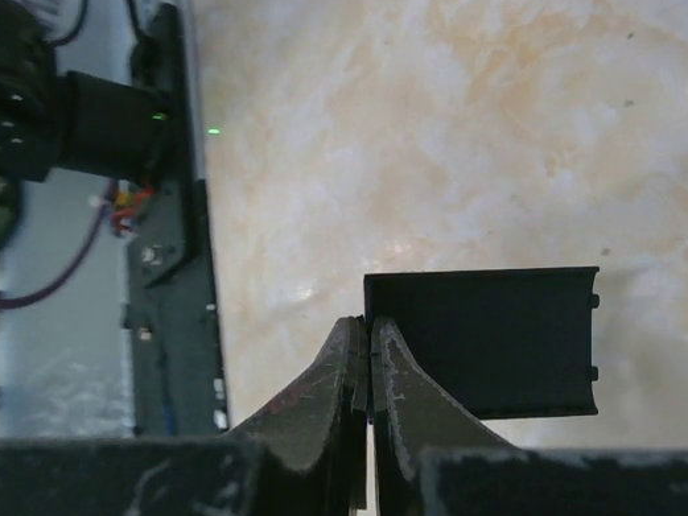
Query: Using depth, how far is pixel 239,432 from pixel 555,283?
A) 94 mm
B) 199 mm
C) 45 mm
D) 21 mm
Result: A
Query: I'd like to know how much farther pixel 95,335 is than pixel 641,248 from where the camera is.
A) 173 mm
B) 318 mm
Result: B
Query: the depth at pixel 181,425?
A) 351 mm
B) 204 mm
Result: A
